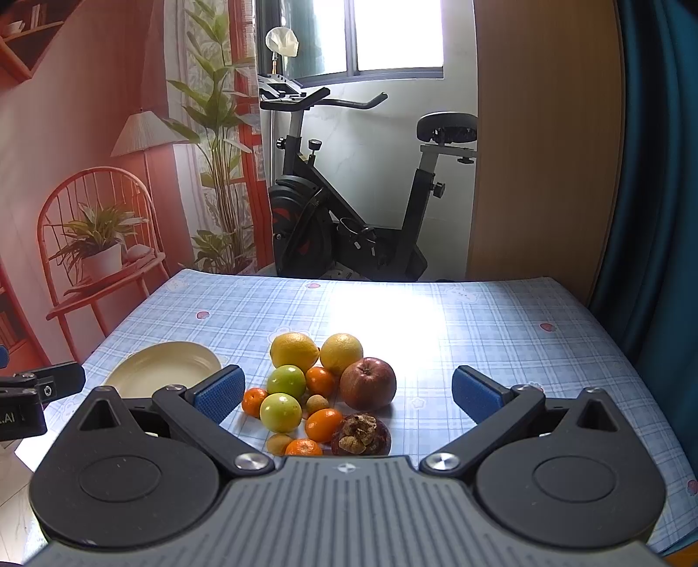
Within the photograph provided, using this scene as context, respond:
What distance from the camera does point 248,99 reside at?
42.41 inches

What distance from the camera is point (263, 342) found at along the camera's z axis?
19.77 inches

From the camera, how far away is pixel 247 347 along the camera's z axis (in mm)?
492

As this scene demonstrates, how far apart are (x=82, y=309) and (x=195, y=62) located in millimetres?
899

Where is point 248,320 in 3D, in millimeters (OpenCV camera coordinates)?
(-173, 55, 557)

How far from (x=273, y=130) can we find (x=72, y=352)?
1394 mm

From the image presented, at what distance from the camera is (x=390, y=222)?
153.2 centimetres

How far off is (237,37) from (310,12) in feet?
2.622

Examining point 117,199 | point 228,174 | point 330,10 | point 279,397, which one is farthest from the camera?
point 330,10

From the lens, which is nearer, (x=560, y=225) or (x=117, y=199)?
(x=560, y=225)

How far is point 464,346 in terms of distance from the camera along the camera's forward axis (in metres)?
0.470

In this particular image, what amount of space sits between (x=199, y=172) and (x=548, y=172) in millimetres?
1062

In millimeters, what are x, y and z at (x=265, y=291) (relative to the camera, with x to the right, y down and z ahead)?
(-165, 5, 648)

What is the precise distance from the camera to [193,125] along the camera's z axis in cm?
93.7

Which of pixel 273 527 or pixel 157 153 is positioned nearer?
pixel 273 527

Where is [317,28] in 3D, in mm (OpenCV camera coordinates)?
(-167, -1470, 1408)

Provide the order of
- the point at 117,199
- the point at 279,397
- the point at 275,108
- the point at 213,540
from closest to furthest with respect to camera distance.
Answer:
the point at 213,540 < the point at 279,397 < the point at 117,199 < the point at 275,108

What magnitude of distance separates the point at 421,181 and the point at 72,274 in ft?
3.812

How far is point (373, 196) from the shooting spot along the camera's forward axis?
151.9 centimetres

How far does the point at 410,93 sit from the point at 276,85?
0.572 meters

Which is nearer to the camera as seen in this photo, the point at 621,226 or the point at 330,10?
the point at 621,226

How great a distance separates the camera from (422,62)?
1.258m

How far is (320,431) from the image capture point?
32.7 cm
